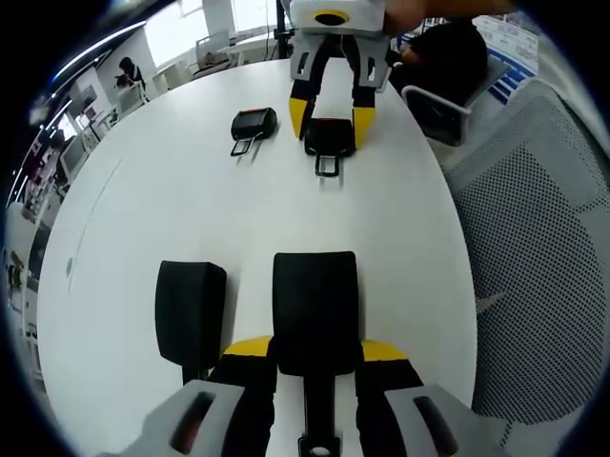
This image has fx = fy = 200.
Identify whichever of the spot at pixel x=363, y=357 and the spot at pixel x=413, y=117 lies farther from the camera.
spot at pixel x=413, y=117
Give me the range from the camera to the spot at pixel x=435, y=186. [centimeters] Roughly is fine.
18
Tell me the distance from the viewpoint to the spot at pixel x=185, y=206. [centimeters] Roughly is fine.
18
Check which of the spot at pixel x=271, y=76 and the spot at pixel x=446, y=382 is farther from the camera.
spot at pixel x=271, y=76
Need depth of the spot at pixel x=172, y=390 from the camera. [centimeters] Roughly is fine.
10
